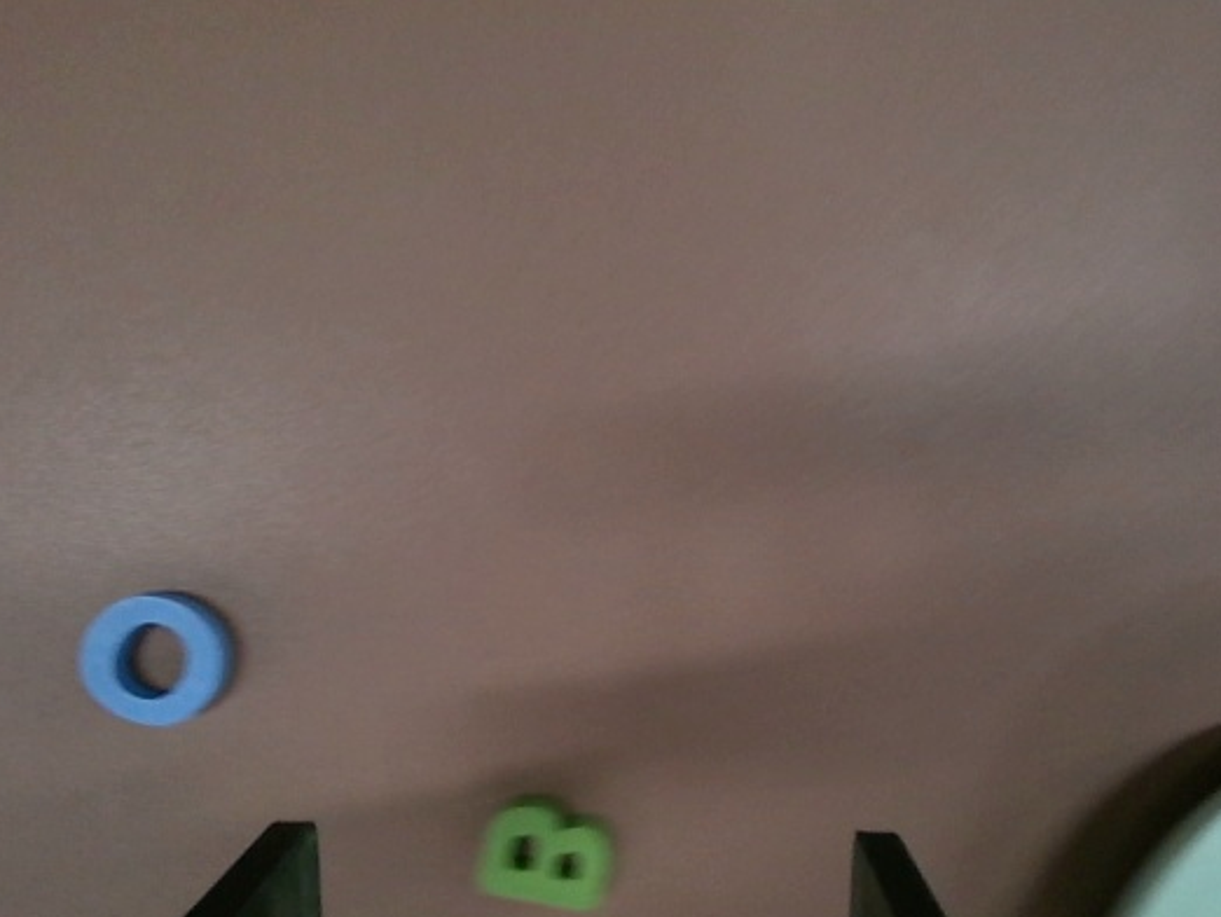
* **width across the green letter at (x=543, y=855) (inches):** 0.9
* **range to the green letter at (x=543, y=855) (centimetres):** 23.7
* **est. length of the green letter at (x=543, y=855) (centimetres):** 3.4
